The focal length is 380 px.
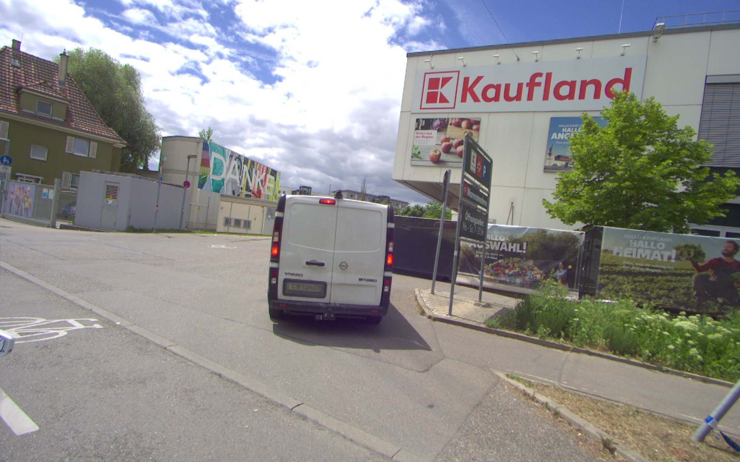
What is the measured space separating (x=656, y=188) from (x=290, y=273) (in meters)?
10.4

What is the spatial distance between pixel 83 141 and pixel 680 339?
3897cm

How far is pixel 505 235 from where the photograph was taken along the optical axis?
11.6m

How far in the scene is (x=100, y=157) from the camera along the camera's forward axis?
32021 mm

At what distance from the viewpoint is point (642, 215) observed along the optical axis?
10.3m

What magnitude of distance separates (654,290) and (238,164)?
170ft

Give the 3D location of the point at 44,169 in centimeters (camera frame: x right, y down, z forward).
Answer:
(-2524, -536, 2929)

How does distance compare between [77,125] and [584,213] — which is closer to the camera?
[584,213]

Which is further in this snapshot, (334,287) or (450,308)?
(450,308)

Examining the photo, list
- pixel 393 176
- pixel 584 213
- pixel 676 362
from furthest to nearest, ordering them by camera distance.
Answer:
pixel 393 176
pixel 584 213
pixel 676 362

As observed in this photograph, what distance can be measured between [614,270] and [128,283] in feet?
38.1

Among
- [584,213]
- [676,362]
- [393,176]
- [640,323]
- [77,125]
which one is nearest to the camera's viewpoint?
[676,362]

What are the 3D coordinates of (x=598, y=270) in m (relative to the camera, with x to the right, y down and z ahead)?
(6.19, 0.77, 10.37)

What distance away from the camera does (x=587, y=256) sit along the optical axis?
10474mm

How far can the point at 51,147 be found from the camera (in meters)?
29.5

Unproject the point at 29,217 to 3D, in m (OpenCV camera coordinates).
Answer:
(-17.70, -1.18, 19.67)

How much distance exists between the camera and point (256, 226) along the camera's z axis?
132 ft

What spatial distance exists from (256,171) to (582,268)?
2125 inches

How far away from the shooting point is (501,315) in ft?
25.2

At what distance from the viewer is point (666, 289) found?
9621 millimetres

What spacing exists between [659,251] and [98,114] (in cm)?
4872

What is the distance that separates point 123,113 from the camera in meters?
42.3

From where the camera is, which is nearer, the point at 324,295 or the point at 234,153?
the point at 324,295
